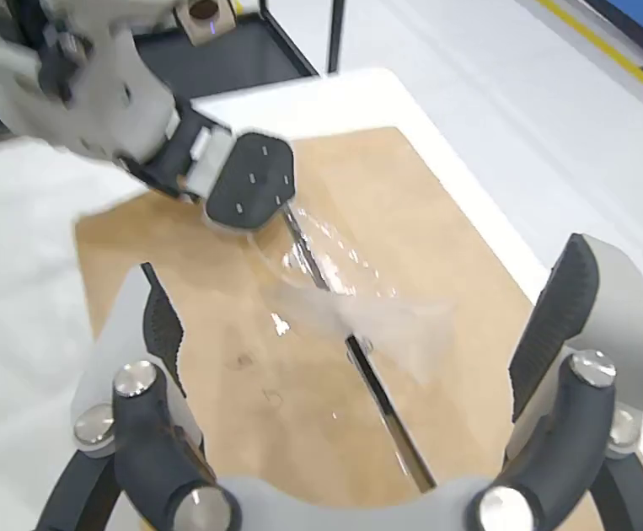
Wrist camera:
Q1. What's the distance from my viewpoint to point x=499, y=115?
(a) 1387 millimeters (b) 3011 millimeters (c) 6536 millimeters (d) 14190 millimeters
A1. a

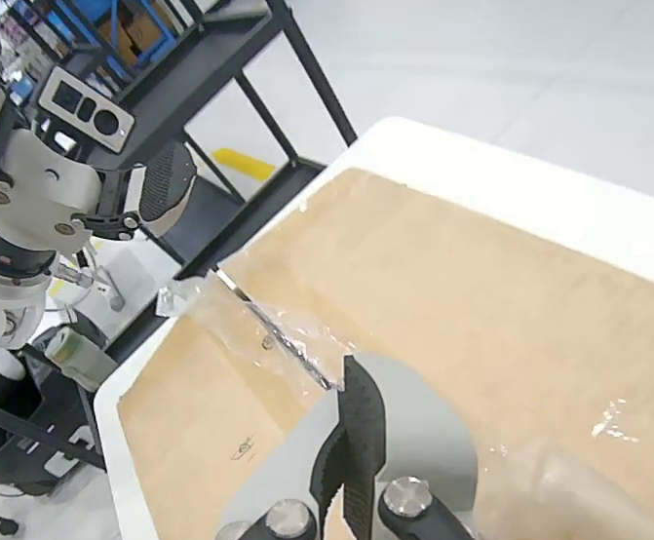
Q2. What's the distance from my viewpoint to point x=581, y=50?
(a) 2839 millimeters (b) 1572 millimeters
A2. b

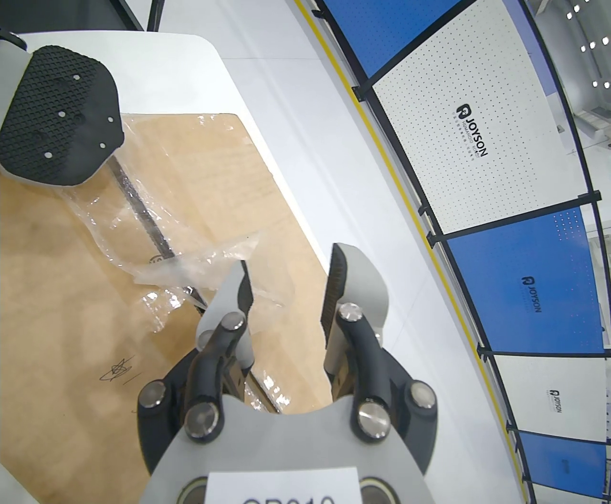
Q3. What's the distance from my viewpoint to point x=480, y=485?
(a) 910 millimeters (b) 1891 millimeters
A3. b

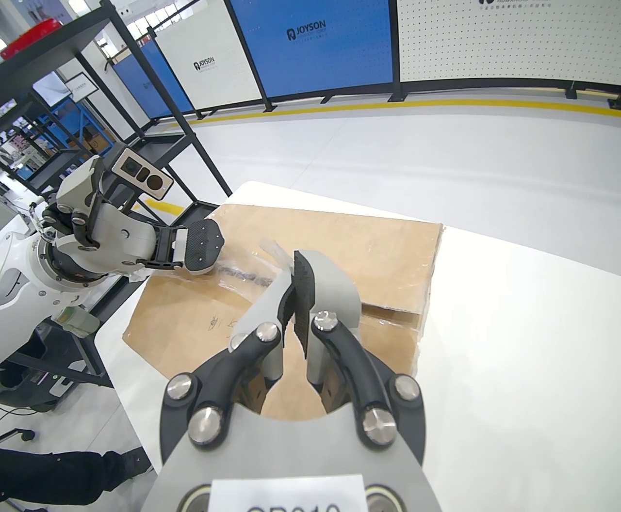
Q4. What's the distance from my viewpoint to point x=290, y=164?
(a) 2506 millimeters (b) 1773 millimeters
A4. b

